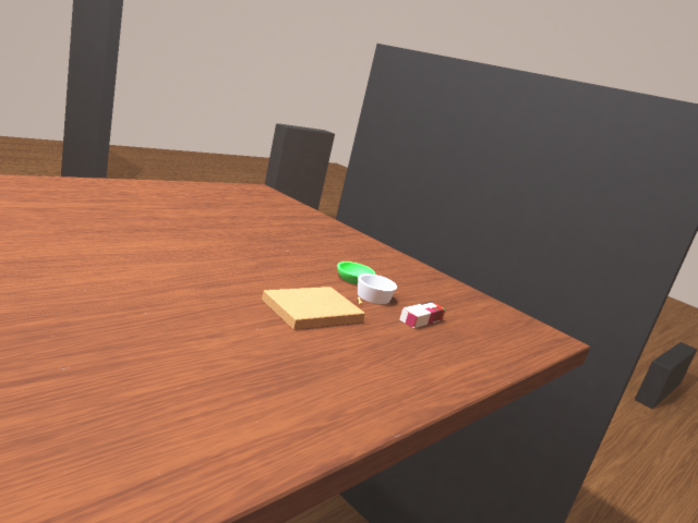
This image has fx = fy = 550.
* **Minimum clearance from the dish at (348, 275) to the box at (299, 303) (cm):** 6.2 centimetres
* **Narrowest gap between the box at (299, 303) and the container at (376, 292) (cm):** 4.2 centimetres
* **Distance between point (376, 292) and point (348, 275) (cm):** 6.4 centimetres
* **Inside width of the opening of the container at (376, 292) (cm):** 4.6 centimetres
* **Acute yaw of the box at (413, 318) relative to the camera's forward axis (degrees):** 39 deg
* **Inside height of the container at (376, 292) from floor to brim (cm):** 1.6 centimetres
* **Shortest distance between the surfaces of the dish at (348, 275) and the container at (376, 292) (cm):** 0.5 centimetres
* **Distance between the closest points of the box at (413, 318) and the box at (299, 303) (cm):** 5.6 centimetres
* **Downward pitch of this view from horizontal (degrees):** 18 deg
